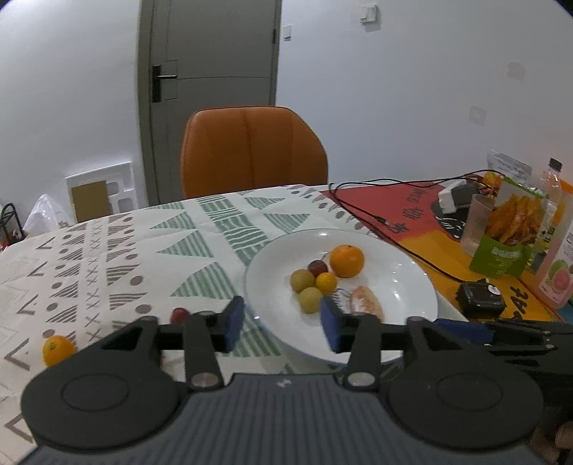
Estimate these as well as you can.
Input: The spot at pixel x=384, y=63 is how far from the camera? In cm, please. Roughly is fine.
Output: 81 centimeters
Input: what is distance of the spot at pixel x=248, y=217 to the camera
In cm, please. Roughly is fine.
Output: 44 centimeters
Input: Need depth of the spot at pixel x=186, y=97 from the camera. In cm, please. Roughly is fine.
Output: 135 centimeters
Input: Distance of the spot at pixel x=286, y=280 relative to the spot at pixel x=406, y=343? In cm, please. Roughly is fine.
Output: 22 centimeters
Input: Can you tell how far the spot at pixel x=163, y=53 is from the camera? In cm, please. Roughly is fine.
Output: 114 centimeters
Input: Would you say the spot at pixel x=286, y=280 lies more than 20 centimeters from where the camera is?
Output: Yes
